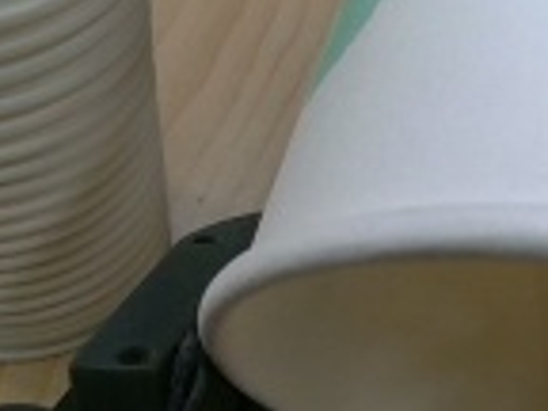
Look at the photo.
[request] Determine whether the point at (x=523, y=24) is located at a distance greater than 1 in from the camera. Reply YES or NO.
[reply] YES.
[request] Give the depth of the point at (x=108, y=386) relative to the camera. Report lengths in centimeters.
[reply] 7.8 cm from the camera.
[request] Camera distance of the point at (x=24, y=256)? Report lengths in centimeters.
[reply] The camera is 18.9 cm from the point at (x=24, y=256).
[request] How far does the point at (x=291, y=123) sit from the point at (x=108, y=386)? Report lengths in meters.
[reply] Just about 0.201 m.
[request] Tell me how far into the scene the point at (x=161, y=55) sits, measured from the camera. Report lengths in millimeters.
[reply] 291 mm or so.
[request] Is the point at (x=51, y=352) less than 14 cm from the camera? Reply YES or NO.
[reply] NO.
